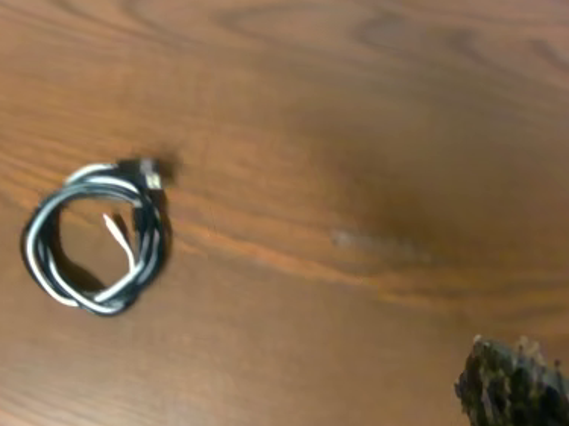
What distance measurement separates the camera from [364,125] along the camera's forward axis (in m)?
0.468

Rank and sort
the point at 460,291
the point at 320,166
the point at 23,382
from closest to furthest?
the point at 23,382 < the point at 460,291 < the point at 320,166

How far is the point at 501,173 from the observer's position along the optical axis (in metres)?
0.462

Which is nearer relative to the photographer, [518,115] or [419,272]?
[419,272]

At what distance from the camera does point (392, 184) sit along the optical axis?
17.72 inches

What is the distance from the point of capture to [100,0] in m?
0.496

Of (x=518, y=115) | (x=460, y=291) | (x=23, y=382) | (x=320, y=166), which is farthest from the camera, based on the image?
(x=518, y=115)

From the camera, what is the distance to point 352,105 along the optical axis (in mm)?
474

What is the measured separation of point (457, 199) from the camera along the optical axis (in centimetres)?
45.0

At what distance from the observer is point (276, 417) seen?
1.237 feet

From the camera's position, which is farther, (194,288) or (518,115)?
(518,115)

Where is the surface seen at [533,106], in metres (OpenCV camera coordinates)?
(0.222, -0.096, 0.488)

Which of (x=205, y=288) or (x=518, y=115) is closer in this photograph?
(x=205, y=288)

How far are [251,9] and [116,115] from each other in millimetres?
178

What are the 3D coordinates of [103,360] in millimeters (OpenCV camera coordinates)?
(-145, 119, 378)

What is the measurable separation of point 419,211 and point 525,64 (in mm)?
186

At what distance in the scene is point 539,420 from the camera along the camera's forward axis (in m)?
0.081

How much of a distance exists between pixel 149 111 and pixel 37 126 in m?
0.110

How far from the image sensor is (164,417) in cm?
36.9

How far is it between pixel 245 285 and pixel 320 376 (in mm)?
92

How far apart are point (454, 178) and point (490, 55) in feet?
0.449

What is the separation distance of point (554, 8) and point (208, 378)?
48.2cm

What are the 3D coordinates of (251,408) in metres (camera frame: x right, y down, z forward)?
(-0.026, 0.150, 0.378)
